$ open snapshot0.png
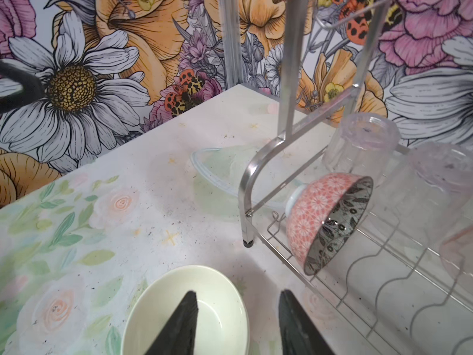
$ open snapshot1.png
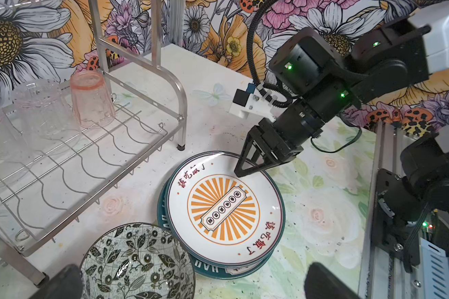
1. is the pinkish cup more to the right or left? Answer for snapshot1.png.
left
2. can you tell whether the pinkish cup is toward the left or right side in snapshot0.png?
right
